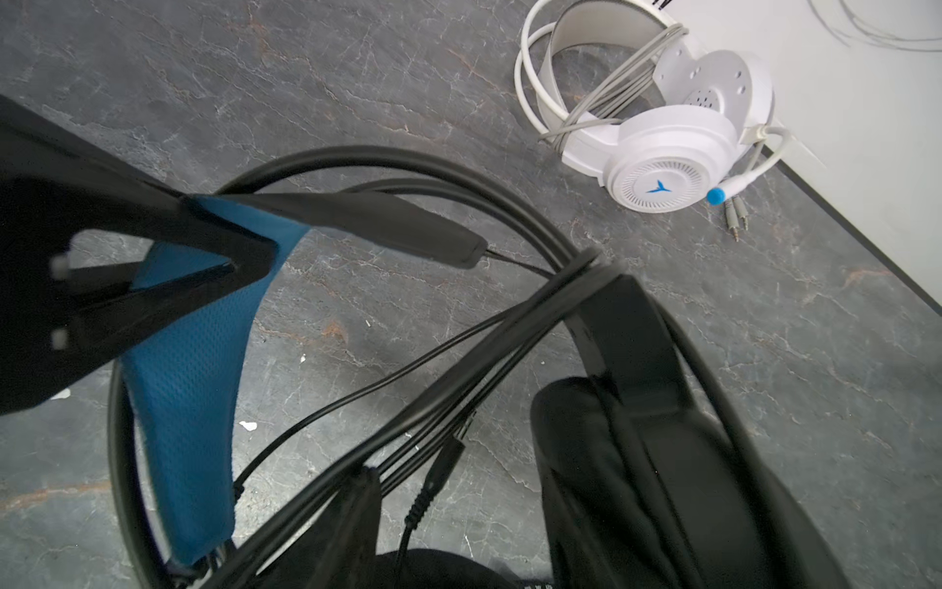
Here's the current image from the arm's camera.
Q1. Figure out whether the white headphones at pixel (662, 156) lies left or right of the hand.
A1. right

Q2. For the hand to aim right at the white headphones, up or down according to its camera?
A2. up

Q3. How much reach is still needed along the approach axis to get level with the white headphones, in millimetres?
A3. 199 mm

